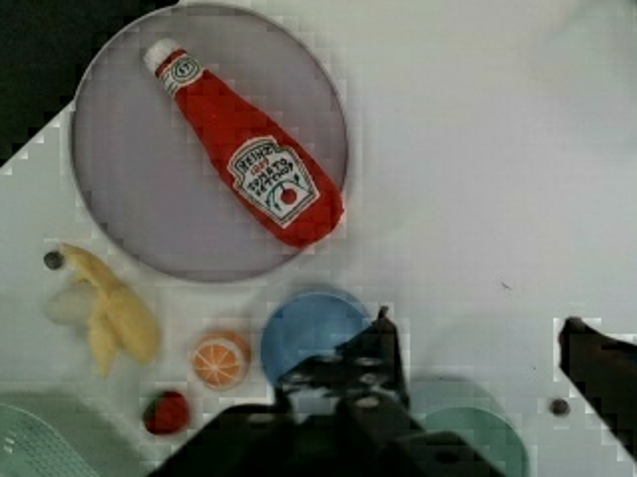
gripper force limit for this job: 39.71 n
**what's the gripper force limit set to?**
39.71 n

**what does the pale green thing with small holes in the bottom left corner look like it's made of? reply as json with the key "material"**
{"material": "plastic"}

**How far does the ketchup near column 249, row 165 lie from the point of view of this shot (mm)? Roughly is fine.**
Somewhere near 479 mm.

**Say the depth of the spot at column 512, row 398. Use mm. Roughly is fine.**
Estimated at 531 mm.

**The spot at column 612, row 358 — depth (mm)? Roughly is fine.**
Its depth is about 147 mm.

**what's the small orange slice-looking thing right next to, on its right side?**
a blue round cup or bowl

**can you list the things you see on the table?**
plate, ketchup bottle, peeled banana, orange, strawberry, blue cup or bowl, green cup or bowl, green basket

